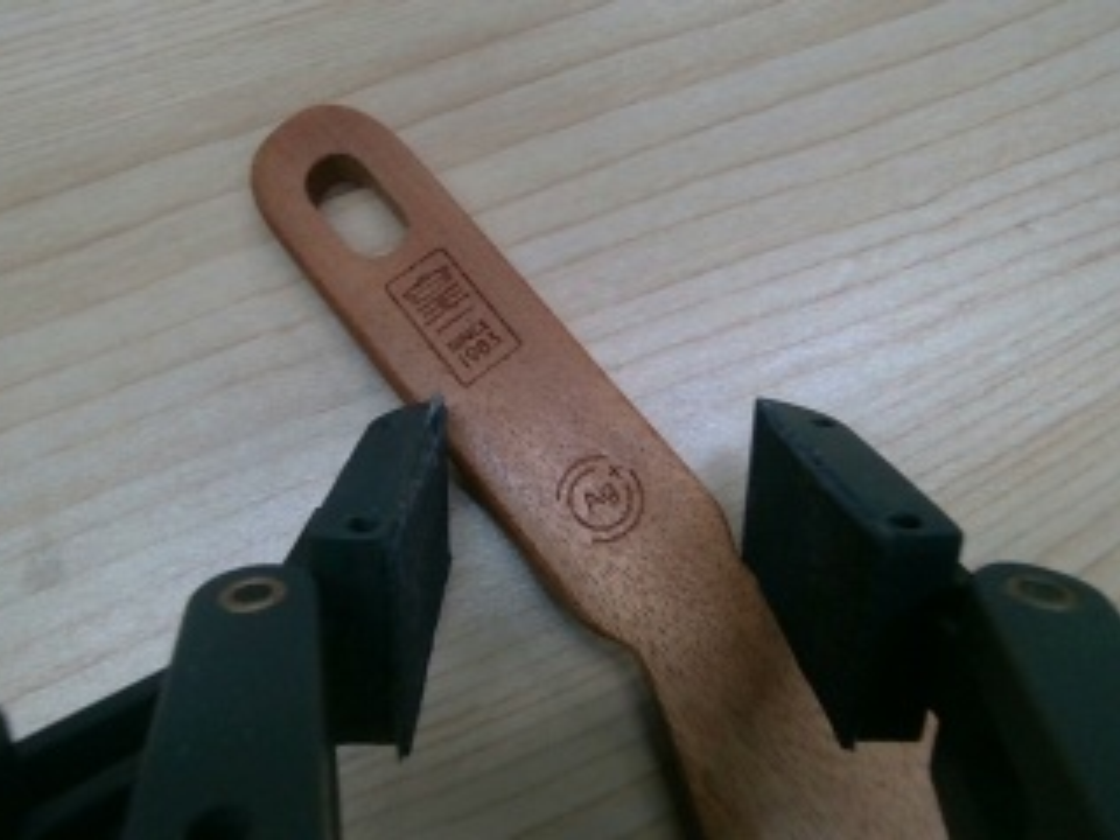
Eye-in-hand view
### How far is the round stamp from me, looking through this camera?
10.4 cm

### How far is the wooden spatula from me, looking through this camera?
10.5 cm

### What would you say the width of the round stamp is?
1.1 cm

